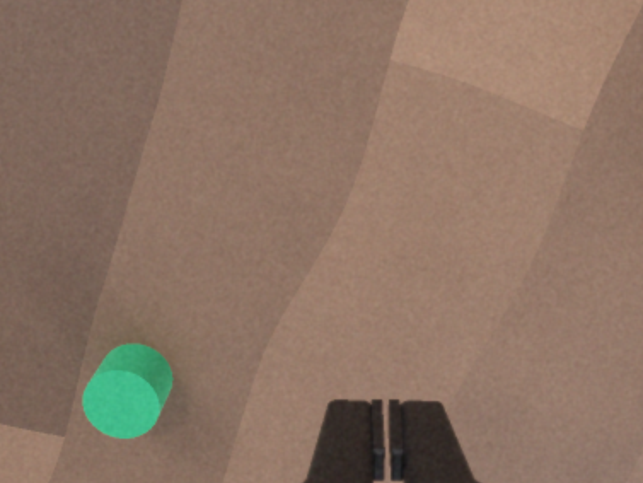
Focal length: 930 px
the cap located at 128,391 distance from viewpoint	21.7 centimetres
est. distance the cap located at 128,391 to the spot at 31,306	3.3 centimetres
the spot at 166,253 distance from viewpoint	22.0 centimetres
